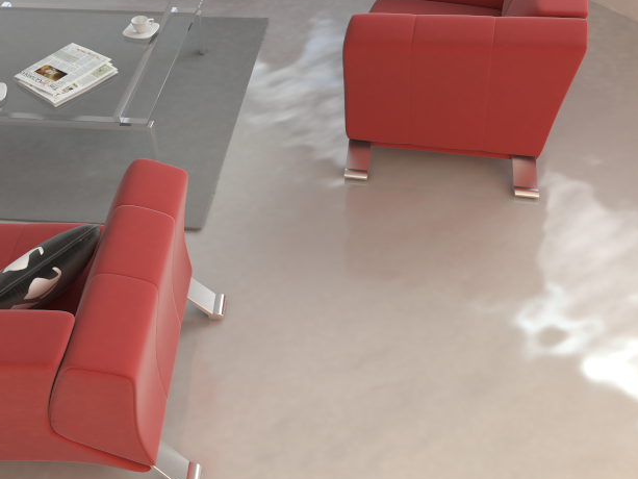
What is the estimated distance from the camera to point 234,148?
13.5 feet

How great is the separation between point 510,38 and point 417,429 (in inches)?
58.3

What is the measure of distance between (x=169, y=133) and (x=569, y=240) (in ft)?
6.00

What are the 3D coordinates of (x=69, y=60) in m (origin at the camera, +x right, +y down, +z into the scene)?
(-1.12, -0.80, 4.09)

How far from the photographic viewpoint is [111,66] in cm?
405

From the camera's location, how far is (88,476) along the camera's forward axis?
2916mm

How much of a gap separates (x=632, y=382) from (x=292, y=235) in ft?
4.50

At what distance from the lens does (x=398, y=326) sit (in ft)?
10.9

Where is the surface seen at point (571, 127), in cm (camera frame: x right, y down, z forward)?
(114, -51, 415)

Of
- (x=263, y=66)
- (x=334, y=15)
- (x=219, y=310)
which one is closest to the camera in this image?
(x=219, y=310)

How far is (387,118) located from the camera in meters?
3.80

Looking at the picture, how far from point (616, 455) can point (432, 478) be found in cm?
58

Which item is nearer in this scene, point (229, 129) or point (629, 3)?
point (229, 129)

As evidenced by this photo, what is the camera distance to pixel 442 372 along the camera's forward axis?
3.17 meters

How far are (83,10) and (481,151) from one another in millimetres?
2088

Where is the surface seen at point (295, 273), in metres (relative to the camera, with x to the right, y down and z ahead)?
(-0.09, 0.13, 3.53)

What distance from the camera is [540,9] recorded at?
3496 millimetres

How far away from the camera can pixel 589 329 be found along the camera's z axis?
328 centimetres

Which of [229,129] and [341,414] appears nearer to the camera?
[341,414]

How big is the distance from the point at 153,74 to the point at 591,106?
6.61 feet

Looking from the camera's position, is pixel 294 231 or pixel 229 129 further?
pixel 229 129

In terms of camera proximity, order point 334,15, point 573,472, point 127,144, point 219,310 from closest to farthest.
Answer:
point 573,472
point 219,310
point 127,144
point 334,15

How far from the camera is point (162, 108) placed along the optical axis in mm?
4339
